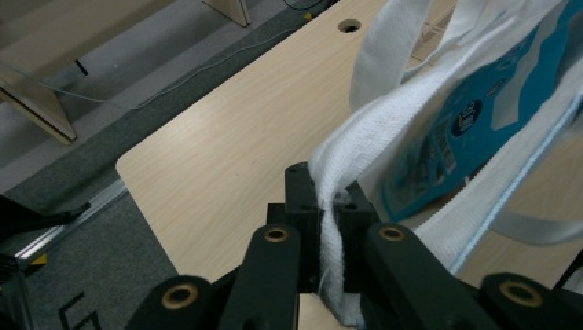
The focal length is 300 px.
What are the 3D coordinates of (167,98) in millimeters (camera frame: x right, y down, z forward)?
(-672, -362, 1605)

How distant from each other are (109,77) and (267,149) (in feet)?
5.742

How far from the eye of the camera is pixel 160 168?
0.518m

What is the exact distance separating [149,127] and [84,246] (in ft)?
2.018

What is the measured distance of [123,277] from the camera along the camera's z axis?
1.144 m

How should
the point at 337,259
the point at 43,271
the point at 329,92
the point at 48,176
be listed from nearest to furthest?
the point at 337,259 → the point at 329,92 → the point at 43,271 → the point at 48,176

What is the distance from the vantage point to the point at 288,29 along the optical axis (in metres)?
1.755

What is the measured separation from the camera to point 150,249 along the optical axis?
1.185m

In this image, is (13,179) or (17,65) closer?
(17,65)

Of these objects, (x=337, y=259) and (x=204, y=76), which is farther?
(x=204, y=76)

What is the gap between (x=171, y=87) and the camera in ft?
5.400

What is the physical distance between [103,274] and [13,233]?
34.0cm

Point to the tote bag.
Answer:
(480, 103)

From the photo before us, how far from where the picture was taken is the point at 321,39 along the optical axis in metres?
0.630

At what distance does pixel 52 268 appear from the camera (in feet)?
3.981

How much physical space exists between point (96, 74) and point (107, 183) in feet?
2.887

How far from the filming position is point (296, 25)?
1763 millimetres

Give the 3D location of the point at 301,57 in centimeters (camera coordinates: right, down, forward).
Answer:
(2.1, -22.2, 61.0)
